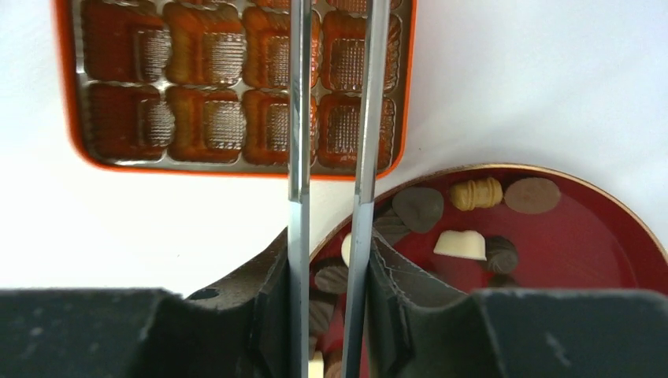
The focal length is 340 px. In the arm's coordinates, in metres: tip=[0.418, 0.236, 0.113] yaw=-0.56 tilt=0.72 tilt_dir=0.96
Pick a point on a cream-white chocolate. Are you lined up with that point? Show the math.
Cream-white chocolate: at (458, 244)
Where the gripper would land if lowered vertically: (324, 190)
Error right in the image ≈ 0.093 m
Error up in the image ≈ -0.035 m
Image right, in the arm's axes = (cos(yaw), sin(yaw)) = (cos(-0.56), sin(-0.56)) = (0.847, -0.531)
Image up, in the arm's axes = (-sin(yaw), cos(yaw)) = (0.531, 0.847)
Move = error right × image right + error up × image up = 0.093 × (0.847, -0.531) + (-0.035) × (0.531, 0.847) = (0.060, -0.079) m
Target = tip + move = (0.418, 0.236) + (0.060, -0.079) = (0.478, 0.157) m
Length of the move = √(0.060² + (-0.079)²) = 0.099 m
Lined up (within 0.02 m)? 0.099 ≥ 0.02, so no
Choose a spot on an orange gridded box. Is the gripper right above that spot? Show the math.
Orange gridded box: at (175, 63)
Where the gripper would land if lowered vertically: (324, 190)
Error right in the image ≈ -0.085 m
Error up in the image ≈ 0.080 m
Image right, in the arm's axes = (cos(yaw), sin(yaw)) = (cos(-0.56), sin(-0.56)) = (0.847, -0.531)
Image up, in the arm's axes = (-sin(yaw), cos(yaw)) = (0.531, 0.847)
Move = error right × image right + error up × image up = -0.085 × (0.847, -0.531) + 0.080 × (0.531, 0.847) = (-0.030, 0.113) m
Target = tip + move = (0.418, 0.236) + (-0.030, 0.113) = (0.388, 0.349) m
Length of the move = √((-0.030)² + 0.113²) = 0.117 m
Lined up (within 0.02 m)? 0.117 ≥ 0.02, so no
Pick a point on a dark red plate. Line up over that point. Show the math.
Dark red plate: at (588, 246)
Where the gripper would land if lowered vertically: (324, 190)
Error right in the image ≈ 0.200 m
Error up in the image ≈ -0.042 m
Image right, in the arm's axes = (cos(yaw), sin(yaw)) = (cos(-0.56), sin(-0.56)) = (0.847, -0.531)
Image up, in the arm's axes = (-sin(yaw), cos(yaw)) = (0.531, 0.847)
Move = error right × image right + error up × image up = 0.200 × (0.847, -0.531) + (-0.042) × (0.531, 0.847) = (0.147, -0.142) m
Target = tip + move = (0.418, 0.236) + (0.147, -0.142) = (0.565, 0.094) m
Length of the move = √(0.147² + (-0.142)²) = 0.204 m
Lined up already (within 0.02 m)? 0.204 ≥ 0.02, so no
